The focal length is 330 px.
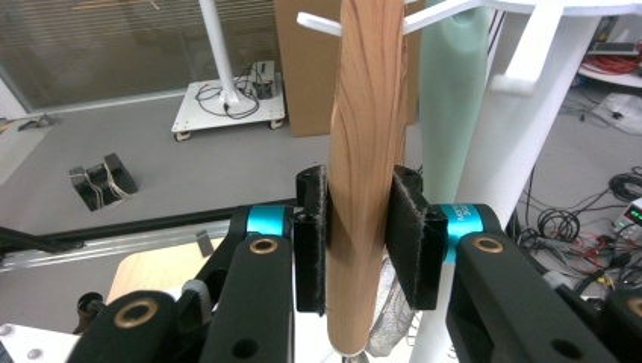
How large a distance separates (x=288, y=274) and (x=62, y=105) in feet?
9.783

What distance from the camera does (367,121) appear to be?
0.080 m

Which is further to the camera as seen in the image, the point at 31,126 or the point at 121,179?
the point at 31,126

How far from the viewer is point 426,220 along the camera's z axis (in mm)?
76

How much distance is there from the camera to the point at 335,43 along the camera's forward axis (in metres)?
1.586

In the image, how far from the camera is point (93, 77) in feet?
7.419

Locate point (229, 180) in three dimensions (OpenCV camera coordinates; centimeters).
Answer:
(-45.2, 0.2, 162.3)

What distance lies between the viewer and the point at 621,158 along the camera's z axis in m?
1.632

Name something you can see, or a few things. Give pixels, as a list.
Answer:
- pale green handle (453, 114)
- white pole (529, 129)

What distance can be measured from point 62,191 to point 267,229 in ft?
6.683

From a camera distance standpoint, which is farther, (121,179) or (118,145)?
(118,145)

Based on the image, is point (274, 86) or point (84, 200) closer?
point (84, 200)

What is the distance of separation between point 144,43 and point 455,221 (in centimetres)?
259.1

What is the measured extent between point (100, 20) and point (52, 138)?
2.631ft

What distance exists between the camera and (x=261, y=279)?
60 millimetres

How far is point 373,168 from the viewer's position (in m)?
0.085

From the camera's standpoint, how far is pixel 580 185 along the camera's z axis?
1511mm

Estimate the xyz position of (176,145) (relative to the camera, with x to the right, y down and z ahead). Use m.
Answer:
(-0.829, -0.197, 1.880)
